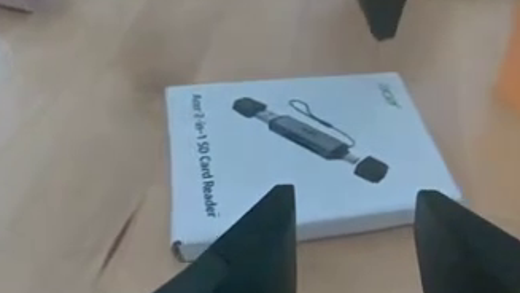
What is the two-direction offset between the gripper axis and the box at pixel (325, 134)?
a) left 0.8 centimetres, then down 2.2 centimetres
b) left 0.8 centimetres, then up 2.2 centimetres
a

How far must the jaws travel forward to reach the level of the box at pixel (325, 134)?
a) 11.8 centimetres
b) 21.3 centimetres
a

